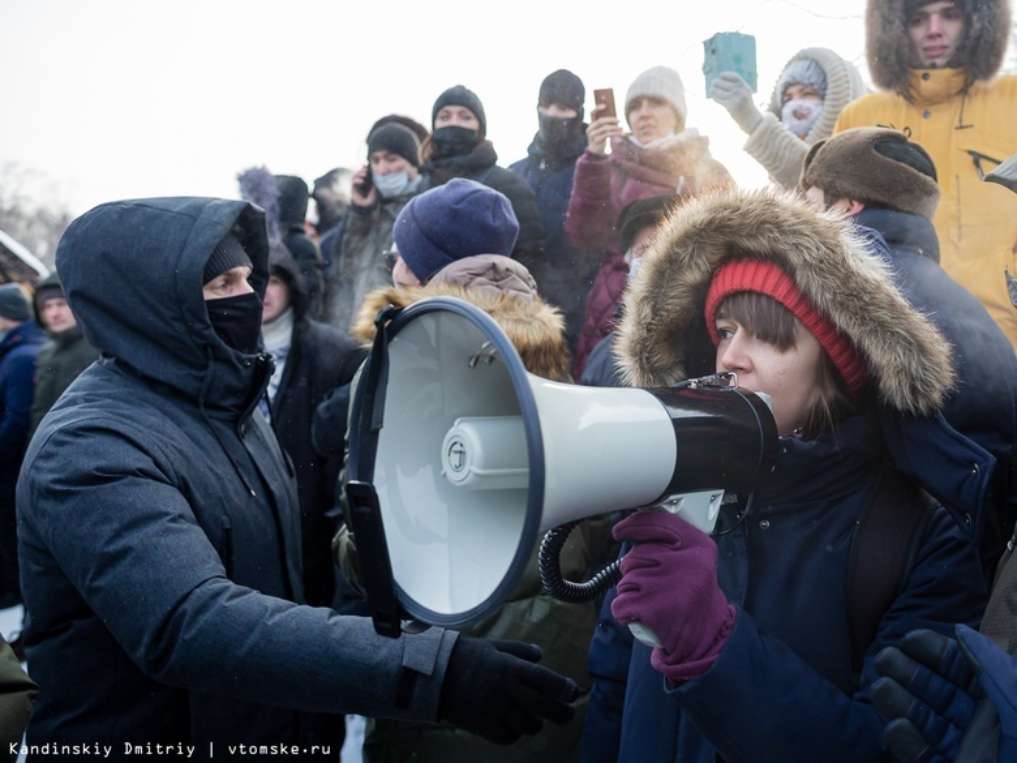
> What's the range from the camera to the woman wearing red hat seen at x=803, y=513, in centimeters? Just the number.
167.8
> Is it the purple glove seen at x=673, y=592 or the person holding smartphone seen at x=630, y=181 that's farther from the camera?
person holding smartphone
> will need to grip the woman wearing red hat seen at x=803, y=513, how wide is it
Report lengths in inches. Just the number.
17.9
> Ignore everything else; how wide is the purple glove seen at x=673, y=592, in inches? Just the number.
5.0
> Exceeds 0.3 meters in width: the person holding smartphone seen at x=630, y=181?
Yes.
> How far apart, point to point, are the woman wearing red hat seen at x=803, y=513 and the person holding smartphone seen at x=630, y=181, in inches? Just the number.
66.9
